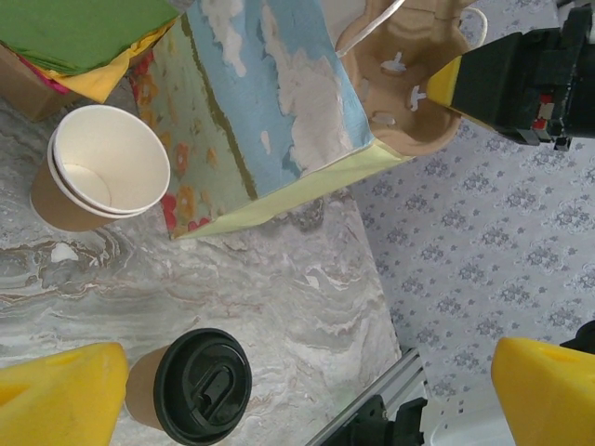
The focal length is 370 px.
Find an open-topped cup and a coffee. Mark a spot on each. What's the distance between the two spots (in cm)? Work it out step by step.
Open-topped cup: at (98, 167), depth: about 34.5 cm
Coffee: at (191, 386), depth: about 27.2 cm
Difference across the image: about 20.8 cm
Depth difference = 34.5 - 27.2 = 7.3 cm
Straight-line distance = sqrt(difference across the image^2 + depth difference^2) = sqrt(20.8^2 + 7.3^2) = 22.0 cm
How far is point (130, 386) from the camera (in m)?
0.32
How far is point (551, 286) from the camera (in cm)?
66.2
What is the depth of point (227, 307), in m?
0.45
